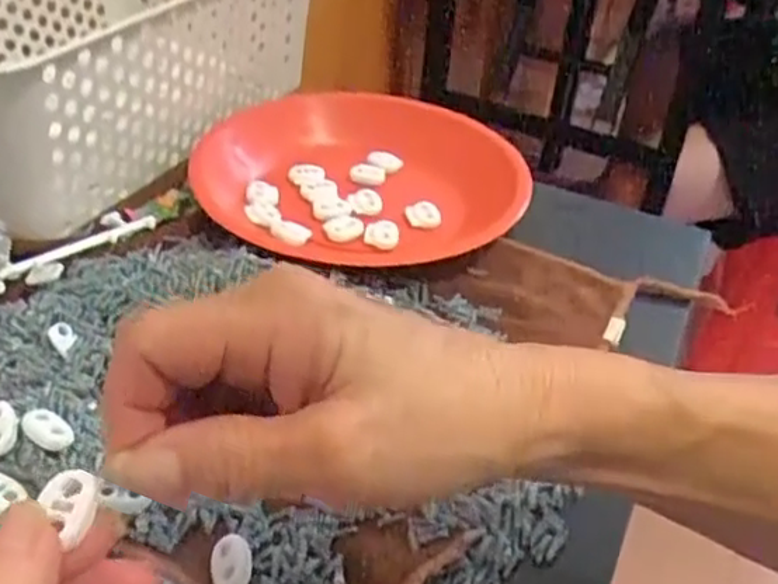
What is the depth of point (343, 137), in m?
0.484
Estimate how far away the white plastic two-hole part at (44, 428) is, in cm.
33.0
